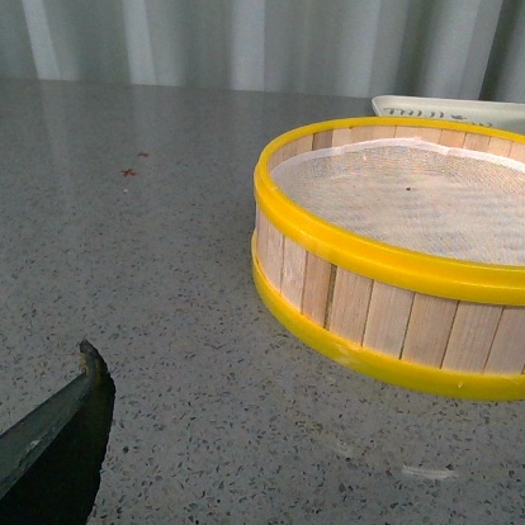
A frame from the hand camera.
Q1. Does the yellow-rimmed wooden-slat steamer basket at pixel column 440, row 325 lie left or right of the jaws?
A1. Right.

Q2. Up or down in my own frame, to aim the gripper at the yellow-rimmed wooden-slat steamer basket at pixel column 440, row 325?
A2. Down.

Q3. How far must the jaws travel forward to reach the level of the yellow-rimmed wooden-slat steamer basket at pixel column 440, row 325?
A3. Around 90 millimetres.

